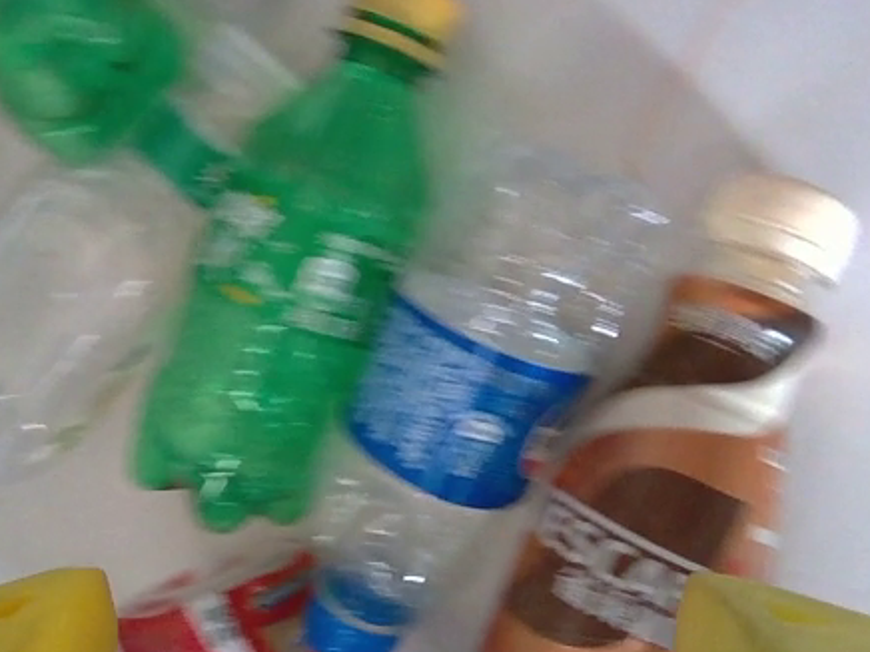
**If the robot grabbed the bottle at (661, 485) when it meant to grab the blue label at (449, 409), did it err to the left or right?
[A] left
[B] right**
B

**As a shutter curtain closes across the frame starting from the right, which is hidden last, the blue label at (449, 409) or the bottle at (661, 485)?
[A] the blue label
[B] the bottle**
A

